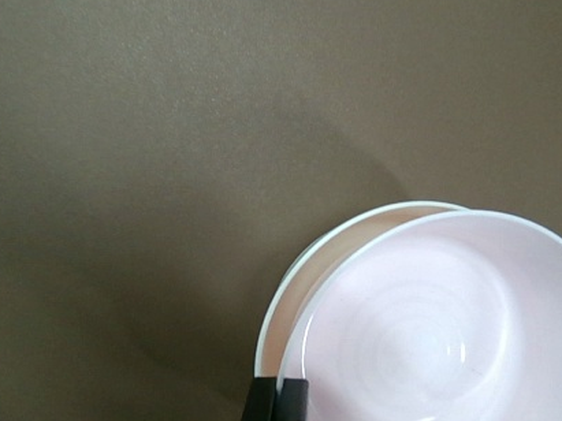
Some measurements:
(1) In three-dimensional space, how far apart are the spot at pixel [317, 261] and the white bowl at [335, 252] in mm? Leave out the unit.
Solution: 8
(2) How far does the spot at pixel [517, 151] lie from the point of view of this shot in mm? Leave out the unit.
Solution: 235
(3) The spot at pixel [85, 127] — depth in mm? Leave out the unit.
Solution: 206
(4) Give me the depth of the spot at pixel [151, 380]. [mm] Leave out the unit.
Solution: 221
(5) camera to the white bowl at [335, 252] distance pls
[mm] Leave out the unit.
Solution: 197
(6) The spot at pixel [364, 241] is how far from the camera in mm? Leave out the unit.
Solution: 190
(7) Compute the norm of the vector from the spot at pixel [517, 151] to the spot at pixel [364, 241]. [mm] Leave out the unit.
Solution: 97
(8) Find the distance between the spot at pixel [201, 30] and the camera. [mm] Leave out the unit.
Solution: 208
